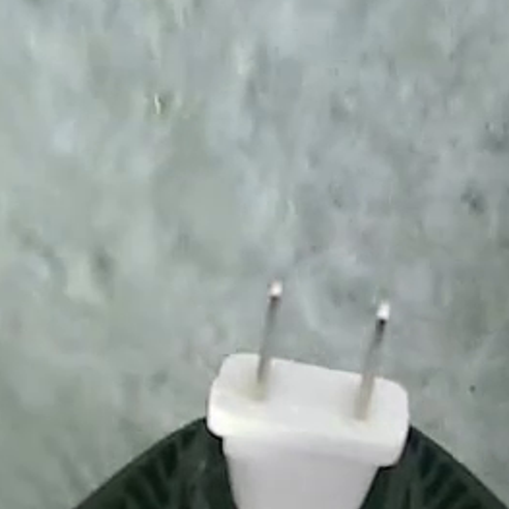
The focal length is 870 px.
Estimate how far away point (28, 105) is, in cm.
17.3
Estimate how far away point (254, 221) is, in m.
0.186
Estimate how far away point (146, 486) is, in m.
0.112
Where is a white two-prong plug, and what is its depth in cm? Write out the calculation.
Position in the image: (306, 419)
Edges: (210, 400), (364, 492)
Size in pixels = √((364 − 210)² + (492 − 400)²) = 179 px
Actual size ≈ 2.5 cm
Distance from the camera = focal length × actual size ÷ size in pixels = 870 × 2.5 ÷ 179 = 12.2 cm
